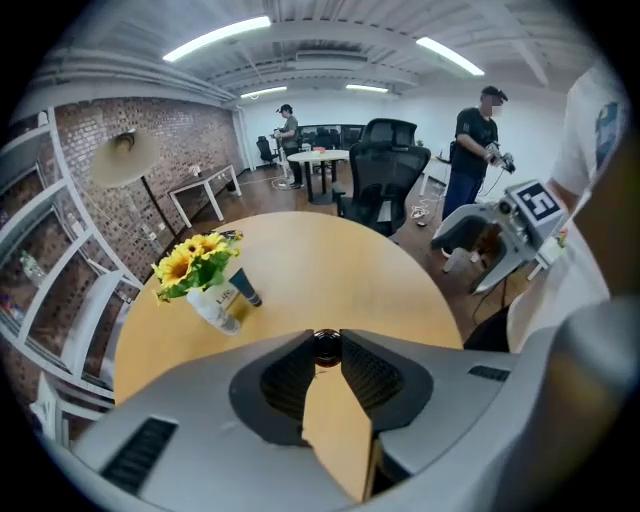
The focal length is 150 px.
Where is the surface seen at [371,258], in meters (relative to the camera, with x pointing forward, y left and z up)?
(0.430, -0.140, -0.019)

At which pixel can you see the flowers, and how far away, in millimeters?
[195,258], 236 millimeters

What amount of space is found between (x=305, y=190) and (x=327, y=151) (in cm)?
94.2

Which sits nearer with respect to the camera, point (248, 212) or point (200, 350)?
point (200, 350)

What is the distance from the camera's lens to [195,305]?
0.198 meters

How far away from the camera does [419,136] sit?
10.762ft

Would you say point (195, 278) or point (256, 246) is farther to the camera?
point (256, 246)

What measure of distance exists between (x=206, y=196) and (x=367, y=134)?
140.41 inches

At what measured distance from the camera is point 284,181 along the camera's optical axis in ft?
11.478

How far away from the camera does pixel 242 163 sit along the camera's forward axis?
4643mm

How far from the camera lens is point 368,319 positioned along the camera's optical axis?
0.984 feet

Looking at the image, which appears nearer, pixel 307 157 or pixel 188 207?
pixel 307 157

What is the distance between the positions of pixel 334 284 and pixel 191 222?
3236 millimetres

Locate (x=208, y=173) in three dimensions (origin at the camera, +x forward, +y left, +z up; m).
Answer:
(2.064, 1.988, 1.357)

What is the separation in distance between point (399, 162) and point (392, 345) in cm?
98.7

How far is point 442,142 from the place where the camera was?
270.7 cm

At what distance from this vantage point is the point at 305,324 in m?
0.300

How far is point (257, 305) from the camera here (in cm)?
32.7
